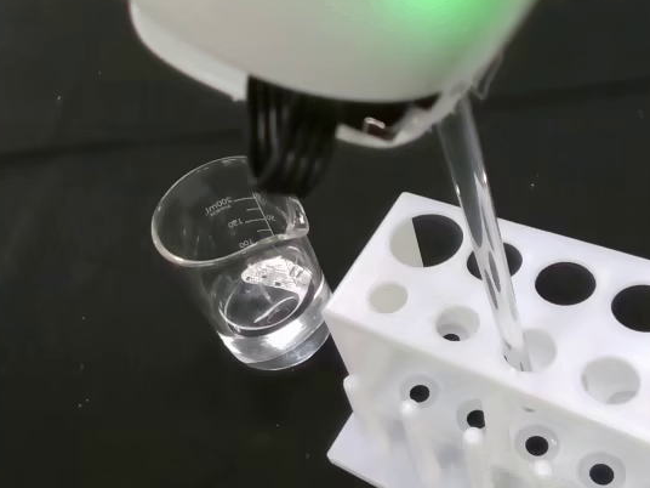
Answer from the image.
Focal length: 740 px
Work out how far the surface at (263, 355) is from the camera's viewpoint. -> 38.8 cm, roughly.
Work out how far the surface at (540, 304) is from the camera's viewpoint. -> 27.9 cm, roughly.
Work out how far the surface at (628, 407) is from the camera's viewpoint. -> 24.7 cm, roughly.
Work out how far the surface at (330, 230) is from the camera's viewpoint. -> 45.0 cm, roughly.
